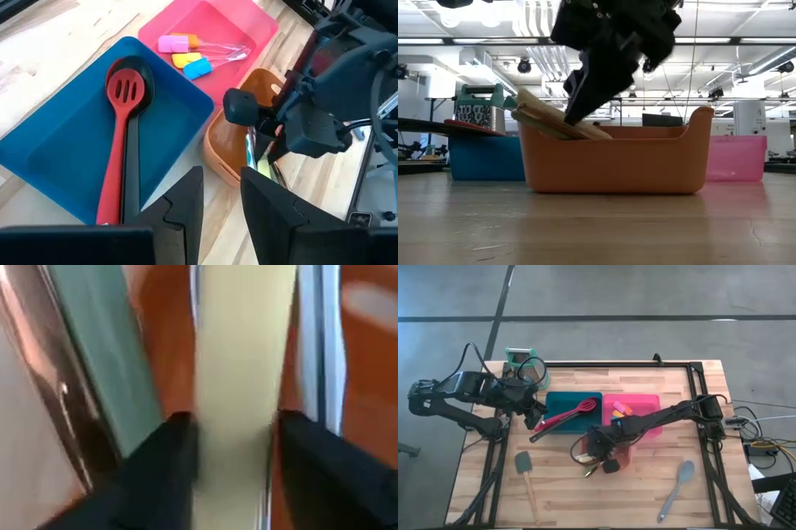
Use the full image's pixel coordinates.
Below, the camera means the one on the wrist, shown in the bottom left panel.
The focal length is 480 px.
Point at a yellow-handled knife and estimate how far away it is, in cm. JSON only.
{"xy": [244, 314], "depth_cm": 9.1}
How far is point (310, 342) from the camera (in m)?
0.101
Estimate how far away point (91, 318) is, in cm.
12.2
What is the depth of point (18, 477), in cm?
18.2
